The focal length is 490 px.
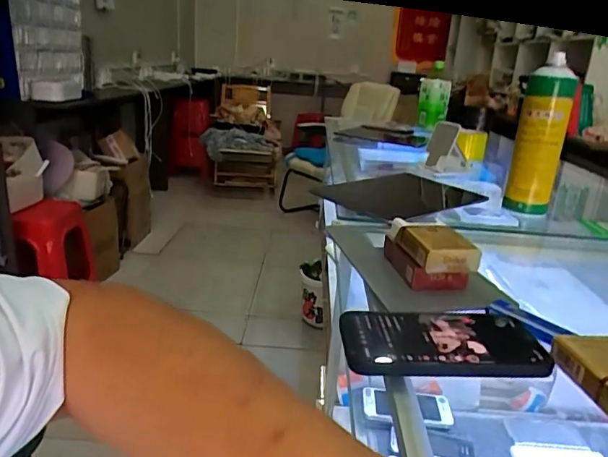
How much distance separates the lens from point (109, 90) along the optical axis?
8.687 feet

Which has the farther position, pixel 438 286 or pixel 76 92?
pixel 76 92

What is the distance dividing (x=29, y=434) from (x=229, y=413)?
0.446 feet

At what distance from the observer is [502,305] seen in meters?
0.43

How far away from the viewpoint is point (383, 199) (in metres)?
0.92

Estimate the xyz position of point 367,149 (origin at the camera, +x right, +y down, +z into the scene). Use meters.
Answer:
(0.198, -0.245, 1.528)

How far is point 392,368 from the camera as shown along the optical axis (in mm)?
337

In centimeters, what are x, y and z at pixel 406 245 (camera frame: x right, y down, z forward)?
(10.4, 1.7, 49.6)

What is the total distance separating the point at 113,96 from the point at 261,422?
2.76 metres

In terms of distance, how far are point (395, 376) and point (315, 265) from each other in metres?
1.74

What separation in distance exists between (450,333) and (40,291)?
0.940 ft

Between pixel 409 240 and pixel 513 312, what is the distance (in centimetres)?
11.8

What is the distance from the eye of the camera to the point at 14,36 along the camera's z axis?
68.07 inches

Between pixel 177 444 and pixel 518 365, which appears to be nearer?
pixel 177 444

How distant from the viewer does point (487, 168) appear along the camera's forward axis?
2.58m

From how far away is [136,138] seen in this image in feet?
8.95

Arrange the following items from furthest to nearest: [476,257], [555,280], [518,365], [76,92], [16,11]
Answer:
[76,92]
[16,11]
[555,280]
[476,257]
[518,365]

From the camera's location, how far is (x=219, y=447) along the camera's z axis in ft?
0.73

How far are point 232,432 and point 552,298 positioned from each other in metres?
0.97

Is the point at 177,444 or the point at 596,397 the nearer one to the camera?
the point at 177,444

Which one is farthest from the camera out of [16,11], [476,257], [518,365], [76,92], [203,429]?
[76,92]

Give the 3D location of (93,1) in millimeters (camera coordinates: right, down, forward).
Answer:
(-1064, -1148, 2492)

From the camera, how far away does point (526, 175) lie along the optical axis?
71.9 cm
